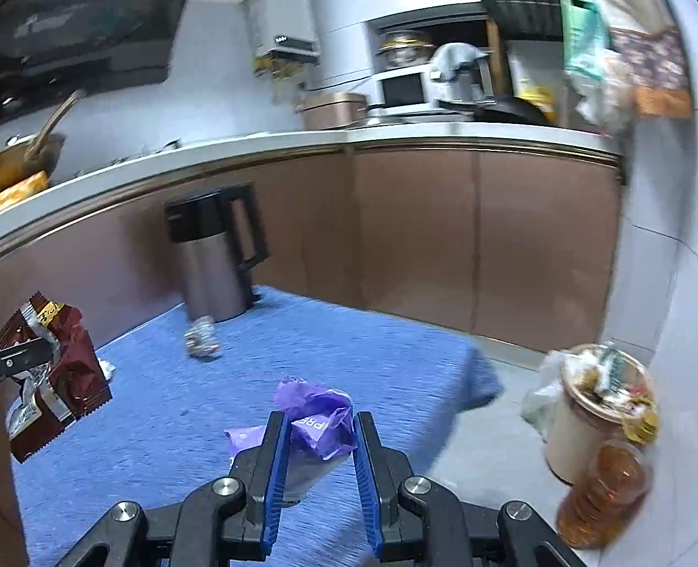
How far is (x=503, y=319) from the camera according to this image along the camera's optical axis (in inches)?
41.36

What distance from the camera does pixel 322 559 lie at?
19.6cm

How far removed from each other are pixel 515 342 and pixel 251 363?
93.1 cm

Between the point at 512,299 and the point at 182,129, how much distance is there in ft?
4.57

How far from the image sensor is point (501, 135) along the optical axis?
841 millimetres

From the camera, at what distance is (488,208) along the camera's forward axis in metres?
0.96

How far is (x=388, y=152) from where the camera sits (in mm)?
1082

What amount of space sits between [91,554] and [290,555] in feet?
0.69

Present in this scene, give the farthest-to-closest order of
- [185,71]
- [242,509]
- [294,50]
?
[294,50]
[185,71]
[242,509]

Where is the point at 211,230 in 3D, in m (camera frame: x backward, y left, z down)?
(-0.549, 0.236, -0.098)

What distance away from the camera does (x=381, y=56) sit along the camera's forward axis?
56.66 inches

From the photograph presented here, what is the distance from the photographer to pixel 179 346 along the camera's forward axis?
20.45 inches

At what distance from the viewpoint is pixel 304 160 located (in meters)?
0.99

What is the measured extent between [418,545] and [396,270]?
3.926ft

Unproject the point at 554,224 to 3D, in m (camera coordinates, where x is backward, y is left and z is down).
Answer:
(-0.850, -0.600, -0.196)

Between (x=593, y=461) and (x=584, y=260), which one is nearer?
(x=593, y=461)

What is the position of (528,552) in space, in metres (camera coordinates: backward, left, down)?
(-0.048, -0.042, 0.055)

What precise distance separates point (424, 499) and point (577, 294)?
105.2 cm

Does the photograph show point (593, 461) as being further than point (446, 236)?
No

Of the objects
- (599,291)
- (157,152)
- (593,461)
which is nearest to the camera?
(593,461)

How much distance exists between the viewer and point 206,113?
1.24 meters

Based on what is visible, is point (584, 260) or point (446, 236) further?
point (446, 236)

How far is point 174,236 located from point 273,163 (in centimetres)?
43.6
